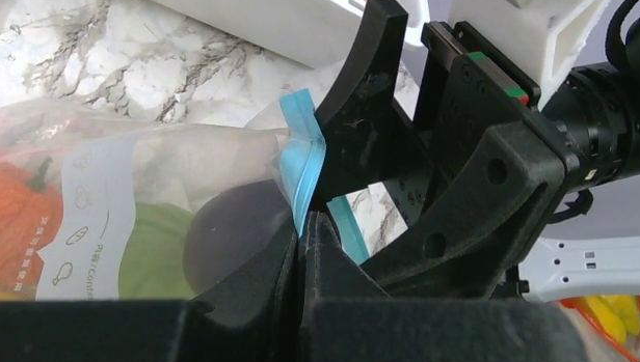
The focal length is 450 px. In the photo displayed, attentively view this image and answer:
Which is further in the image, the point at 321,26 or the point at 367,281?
the point at 321,26

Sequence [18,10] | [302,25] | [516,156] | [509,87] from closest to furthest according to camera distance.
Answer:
[516,156] < [509,87] < [18,10] < [302,25]

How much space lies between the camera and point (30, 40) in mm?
345

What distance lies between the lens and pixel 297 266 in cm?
10.5

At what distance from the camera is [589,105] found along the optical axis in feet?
0.580

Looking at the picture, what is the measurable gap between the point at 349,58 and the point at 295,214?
3.62 inches

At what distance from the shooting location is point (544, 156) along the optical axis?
0.122 metres

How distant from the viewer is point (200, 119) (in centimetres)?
42.9

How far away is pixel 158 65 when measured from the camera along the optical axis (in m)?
0.414

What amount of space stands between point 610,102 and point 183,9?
374 millimetres

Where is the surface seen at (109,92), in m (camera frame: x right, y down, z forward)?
(-0.177, -0.074, 0.377)

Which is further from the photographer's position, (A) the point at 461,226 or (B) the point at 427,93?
(B) the point at 427,93

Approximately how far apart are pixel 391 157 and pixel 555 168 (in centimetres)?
10.8

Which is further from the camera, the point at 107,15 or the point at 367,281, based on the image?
the point at 107,15

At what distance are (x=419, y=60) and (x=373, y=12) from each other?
51.2 centimetres

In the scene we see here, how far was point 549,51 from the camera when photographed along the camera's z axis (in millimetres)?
137

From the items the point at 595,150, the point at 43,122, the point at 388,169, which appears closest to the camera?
the point at 595,150

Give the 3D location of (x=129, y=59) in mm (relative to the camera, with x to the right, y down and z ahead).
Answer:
(-168, -108, 395)

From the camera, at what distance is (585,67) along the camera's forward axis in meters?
0.195

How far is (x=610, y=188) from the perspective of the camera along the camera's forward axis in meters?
0.693

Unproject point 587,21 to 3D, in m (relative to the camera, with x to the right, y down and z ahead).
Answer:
(0.082, -0.049, 0.134)

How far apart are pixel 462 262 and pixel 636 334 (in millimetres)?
840

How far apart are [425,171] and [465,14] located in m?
0.066
